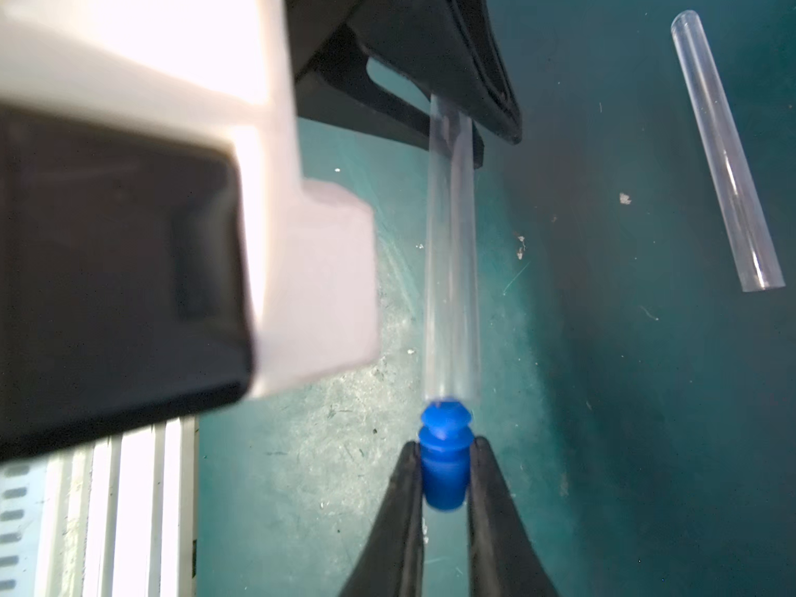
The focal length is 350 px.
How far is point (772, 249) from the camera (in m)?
0.175
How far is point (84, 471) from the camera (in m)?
0.210
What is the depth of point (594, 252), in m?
0.190
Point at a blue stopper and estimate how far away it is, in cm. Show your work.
Location: (445, 478)
Edge pixels: (421, 455), (469, 455)
Span in the image = 469 - 421 = 48 px
Actual span ≈ 1.2 cm
Depth = focal length * actual span / span in the image = 350 * 1.2 / 48 = 8.8 cm
